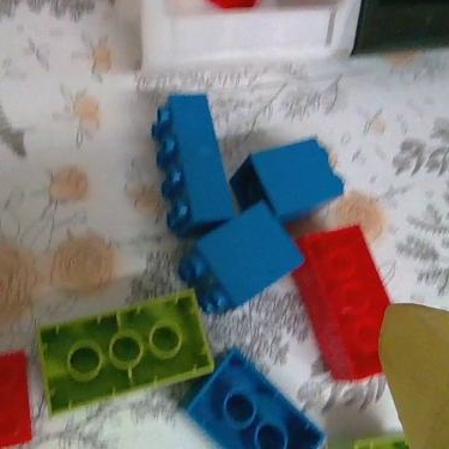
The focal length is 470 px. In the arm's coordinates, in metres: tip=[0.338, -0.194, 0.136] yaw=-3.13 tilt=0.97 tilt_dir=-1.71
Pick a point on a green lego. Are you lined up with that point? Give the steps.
Green lego: at (150, 344)
Going straight down, the gripper lands at: (120, 373)
Gap right in the picture ≈ 0.010 m
Gap up in the picture ≈ 0.010 m
Picture right, in the arm's axes = (cos(yaw), sin(yaw)) = (cos(-3.13), sin(-3.13)) = (-1.000, -0.012)
Picture up, in the arm's axes = (-sin(yaw), cos(yaw)) = (0.012, -1.000)
Move = gap right × picture right + gap up × picture up = 0.010 × (-1.000, -0.012) + 0.010 × (0.012, -1.000) = (-0.010, -0.010) m
Goal = tip + move = (0.338, -0.194) + (-0.010, -0.010) = (0.328, -0.204) m
Length of the move = √((-0.010)² + (-0.010)²) = 0.014 m
Lined up (within 0.02 m)? 0.014 < 0.02, so yes
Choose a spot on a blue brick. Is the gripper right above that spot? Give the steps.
Blue brick: at (246, 254)
Going straight down, the gripper lands at: (120, 373)
Gap right in the picture ≈ 0.049 m
Gap up in the picture ≈ 0.045 m
Picture right, in the arm's axes = (cos(yaw), sin(yaw)) = (cos(-3.13), sin(-3.13)) = (-1.000, -0.012)
Picture up, in the arm's axes = (-sin(yaw), cos(yaw)) = (0.012, -1.000)
Move = gap right × picture right + gap up × picture up = 0.049 × (-1.000, -0.012) + 0.045 × (0.012, -1.000) = (-0.048, -0.046) m
Goal = tip + move = (0.338, -0.194) + (-0.048, -0.046) = (0.290, -0.240) m
Length of the move = √((-0.048)² + (-0.046)²) = 0.066 m
Lined up (within 0.02 m)? 0.066 ≥ 0.02, so no
